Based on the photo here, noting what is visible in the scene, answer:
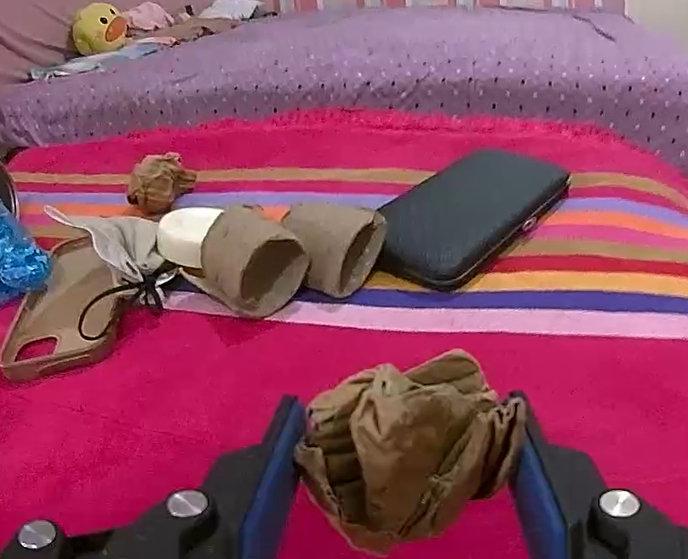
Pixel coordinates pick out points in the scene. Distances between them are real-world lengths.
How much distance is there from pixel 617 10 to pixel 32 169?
2.351 m

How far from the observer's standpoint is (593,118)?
859 mm

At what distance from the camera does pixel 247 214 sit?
27.6 centimetres

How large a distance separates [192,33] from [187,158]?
6.100ft

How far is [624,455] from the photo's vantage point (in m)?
0.164

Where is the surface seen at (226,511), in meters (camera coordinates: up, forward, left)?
(-0.038, 0.079, 0.020)

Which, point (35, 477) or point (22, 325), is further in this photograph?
point (22, 325)

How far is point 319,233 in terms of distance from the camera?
0.273m

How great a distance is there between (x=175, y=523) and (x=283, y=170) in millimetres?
360

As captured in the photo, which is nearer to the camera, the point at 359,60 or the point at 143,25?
the point at 359,60

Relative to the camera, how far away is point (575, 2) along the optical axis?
7.554 ft

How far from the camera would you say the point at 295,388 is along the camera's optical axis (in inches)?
8.58

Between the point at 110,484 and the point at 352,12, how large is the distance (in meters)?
2.382

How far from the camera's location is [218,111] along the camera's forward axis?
42.72 inches

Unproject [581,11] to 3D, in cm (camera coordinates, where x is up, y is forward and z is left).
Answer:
(118.1, 191.4, -101.4)

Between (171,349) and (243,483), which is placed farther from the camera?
(171,349)

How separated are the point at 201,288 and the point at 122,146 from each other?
0.963ft

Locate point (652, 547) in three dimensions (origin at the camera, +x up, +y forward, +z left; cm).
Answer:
(-4.0, 5.9, -4.3)

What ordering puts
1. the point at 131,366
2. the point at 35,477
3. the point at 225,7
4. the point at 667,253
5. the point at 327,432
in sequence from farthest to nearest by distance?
the point at 225,7 → the point at 667,253 → the point at 131,366 → the point at 35,477 → the point at 327,432

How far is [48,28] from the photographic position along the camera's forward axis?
1.636 metres

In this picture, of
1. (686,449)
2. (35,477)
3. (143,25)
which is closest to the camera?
(686,449)

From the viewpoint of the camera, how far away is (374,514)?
100mm

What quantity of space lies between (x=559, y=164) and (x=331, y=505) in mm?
331
